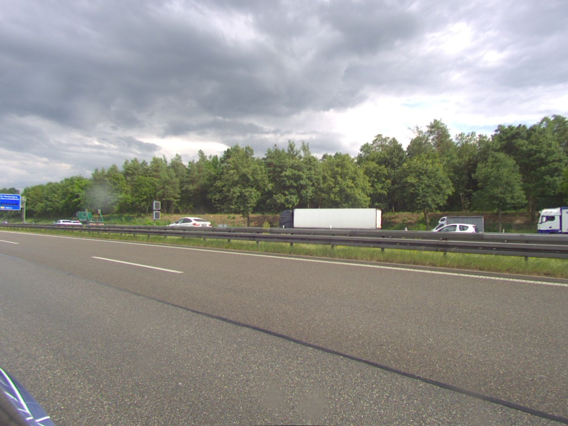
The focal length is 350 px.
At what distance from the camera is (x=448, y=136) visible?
72.3 m

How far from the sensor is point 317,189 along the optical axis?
213ft

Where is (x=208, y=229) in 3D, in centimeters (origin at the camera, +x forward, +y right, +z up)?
(2176, -461, -95)

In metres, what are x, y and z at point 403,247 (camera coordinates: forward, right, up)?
(10.60, 3.63, -1.00)

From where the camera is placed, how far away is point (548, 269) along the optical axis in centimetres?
796

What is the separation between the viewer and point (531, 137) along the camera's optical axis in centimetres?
5198

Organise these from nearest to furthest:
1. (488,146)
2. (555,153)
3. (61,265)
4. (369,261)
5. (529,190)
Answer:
(369,261)
(61,265)
(555,153)
(529,190)
(488,146)

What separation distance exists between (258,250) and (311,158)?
2063 inches

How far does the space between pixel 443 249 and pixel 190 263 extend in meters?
7.62

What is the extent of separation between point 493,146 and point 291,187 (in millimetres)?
36691

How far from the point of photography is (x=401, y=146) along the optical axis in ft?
218

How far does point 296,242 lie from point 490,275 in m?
6.74

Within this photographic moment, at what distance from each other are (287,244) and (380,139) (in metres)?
68.9

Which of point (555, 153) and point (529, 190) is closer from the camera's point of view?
point (555, 153)

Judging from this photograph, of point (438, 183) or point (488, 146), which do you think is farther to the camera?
point (488, 146)

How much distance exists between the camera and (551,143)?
5010cm

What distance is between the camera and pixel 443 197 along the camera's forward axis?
5271 cm

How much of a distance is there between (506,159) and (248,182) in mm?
41311

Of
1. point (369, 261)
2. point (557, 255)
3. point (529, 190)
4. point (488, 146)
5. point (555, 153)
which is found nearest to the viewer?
point (557, 255)

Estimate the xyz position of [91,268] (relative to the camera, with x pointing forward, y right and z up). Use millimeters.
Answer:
(10608, -5663, -1595)

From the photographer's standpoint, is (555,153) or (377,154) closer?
(555,153)

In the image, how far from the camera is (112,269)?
10276 millimetres

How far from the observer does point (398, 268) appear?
1039 cm
